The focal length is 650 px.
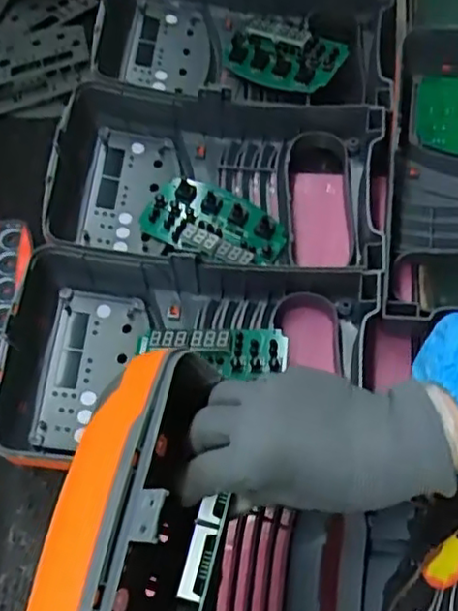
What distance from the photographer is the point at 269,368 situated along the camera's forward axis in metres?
0.591

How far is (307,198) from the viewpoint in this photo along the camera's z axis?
0.712 meters

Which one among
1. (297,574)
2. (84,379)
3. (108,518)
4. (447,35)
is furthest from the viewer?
(447,35)

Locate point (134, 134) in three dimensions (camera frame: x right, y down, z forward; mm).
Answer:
(-100, -180, 720)

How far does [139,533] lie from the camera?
0.286 m

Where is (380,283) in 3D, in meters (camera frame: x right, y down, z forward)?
(0.142, -0.020, 0.613)

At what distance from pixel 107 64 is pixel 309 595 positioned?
0.549 meters

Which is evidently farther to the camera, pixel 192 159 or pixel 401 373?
pixel 192 159

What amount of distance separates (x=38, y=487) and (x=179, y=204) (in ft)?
1.023

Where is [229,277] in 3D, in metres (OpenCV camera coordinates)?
(0.000, -0.026, 0.650)

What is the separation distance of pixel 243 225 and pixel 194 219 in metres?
0.051

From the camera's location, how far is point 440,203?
69.4 cm

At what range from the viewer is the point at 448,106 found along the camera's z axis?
2.313ft

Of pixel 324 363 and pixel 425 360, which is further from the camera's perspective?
pixel 324 363

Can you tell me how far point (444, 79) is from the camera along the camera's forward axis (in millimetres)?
708

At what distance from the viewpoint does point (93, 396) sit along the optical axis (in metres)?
0.607

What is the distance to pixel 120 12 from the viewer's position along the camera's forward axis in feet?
2.362

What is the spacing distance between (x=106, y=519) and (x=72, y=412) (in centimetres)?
31.8

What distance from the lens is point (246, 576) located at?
1.426 feet

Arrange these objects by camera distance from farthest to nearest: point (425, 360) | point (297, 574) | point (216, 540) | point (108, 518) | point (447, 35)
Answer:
point (447, 35) > point (297, 574) > point (425, 360) > point (216, 540) > point (108, 518)

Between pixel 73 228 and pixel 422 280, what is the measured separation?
0.348 metres

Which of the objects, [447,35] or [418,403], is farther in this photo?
[447,35]

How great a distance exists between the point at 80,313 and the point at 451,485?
41.1 cm
